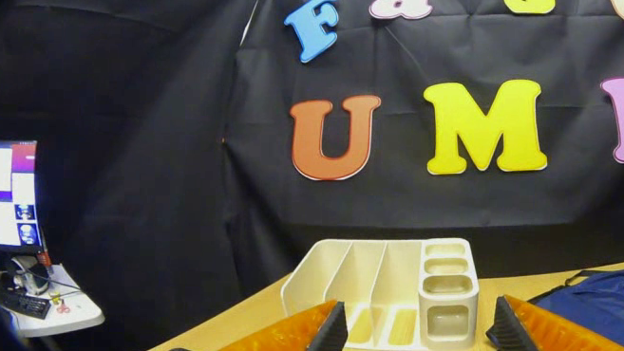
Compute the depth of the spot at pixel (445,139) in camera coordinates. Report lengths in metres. About 0.756 metres
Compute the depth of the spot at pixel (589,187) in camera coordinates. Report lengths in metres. About 0.535 metres
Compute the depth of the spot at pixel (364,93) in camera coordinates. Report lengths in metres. About 0.886 metres
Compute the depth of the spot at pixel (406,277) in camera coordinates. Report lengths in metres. About 0.600 metres
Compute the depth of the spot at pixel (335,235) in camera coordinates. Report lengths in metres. About 0.898 metres
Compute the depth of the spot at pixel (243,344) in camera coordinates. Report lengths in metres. About 0.097 metres
